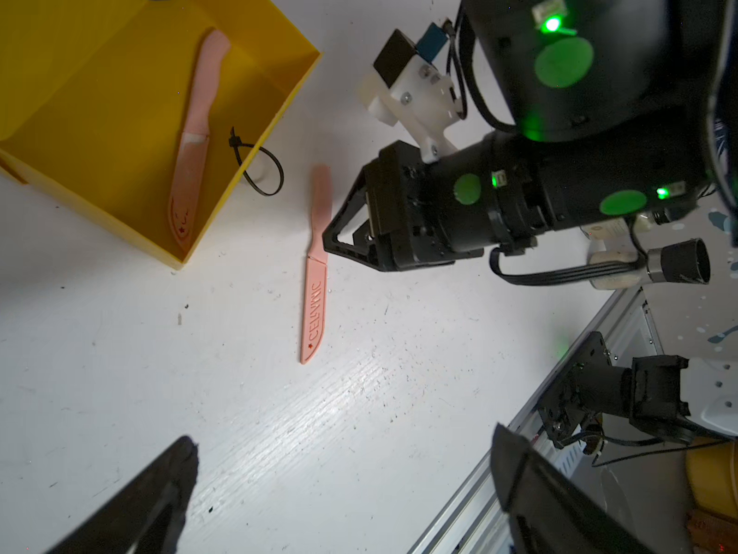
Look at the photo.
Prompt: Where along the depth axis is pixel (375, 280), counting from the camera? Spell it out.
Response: thirty-two centimetres

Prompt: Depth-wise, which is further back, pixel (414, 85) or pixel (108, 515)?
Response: pixel (414, 85)

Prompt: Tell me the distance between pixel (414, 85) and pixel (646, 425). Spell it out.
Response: forty-six centimetres

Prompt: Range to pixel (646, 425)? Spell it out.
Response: forty centimetres

